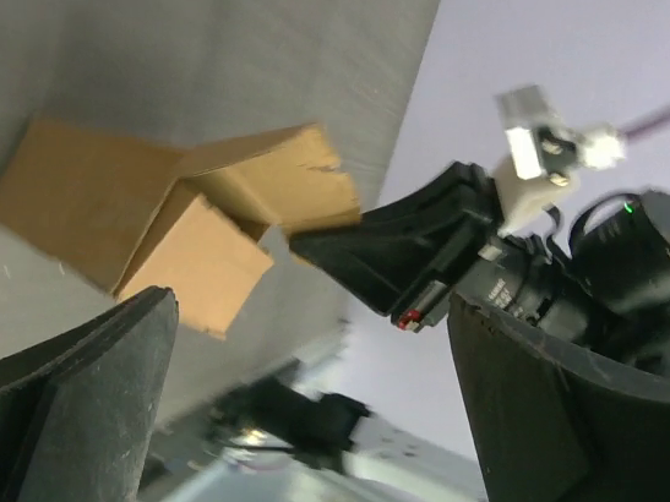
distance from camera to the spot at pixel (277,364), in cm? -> About 67.4 cm.
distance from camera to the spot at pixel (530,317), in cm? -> The spot at pixel (530,317) sits about 30.3 cm away.
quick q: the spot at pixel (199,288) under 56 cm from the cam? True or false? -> True.
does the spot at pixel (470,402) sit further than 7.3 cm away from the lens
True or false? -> True.
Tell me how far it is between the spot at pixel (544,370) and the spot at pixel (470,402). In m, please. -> The distance is about 0.044 m.
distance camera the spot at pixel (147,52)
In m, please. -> I'd estimate 0.292 m.
